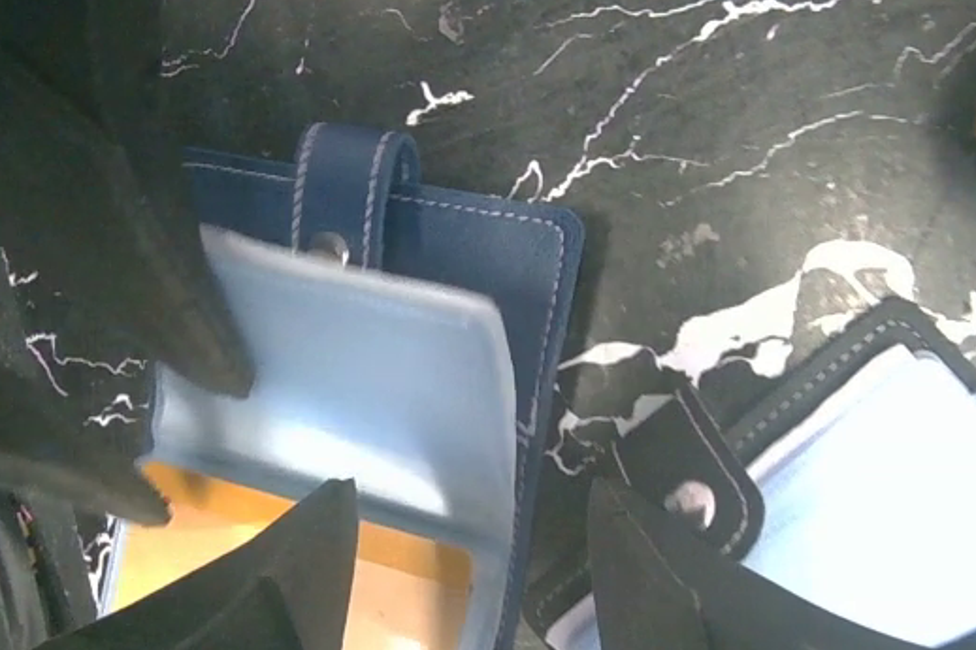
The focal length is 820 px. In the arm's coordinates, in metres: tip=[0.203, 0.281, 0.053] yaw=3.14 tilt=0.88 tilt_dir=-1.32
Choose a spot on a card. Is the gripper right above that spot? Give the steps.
Card: pixel (411, 571)
Going straight down, the gripper lands at: (501, 479)
Error right in the image ≈ -0.019 m
Error up in the image ≈ -0.020 m
Image right, in the arm's axes = (cos(yaw), sin(yaw)) = (cos(3.14), sin(3.14)) = (-1.000, 0.002)
Image up, in the arm's axes = (-sin(yaw), cos(yaw)) = (-0.002, -1.000)
Move = error right · image right + error up · image up = -0.019 · (-1.000, 0.002) + (-0.020) · (-0.002, -1.000) = (0.019, 0.020) m
Goal = tip + move = (0.203, 0.281) + (0.019, 0.020) = (0.222, 0.301) m
Length of the move = √(0.019² + 0.020²) = 0.028 m
Lined up (within 0.02 m)? 0.028 ≥ 0.02, so no
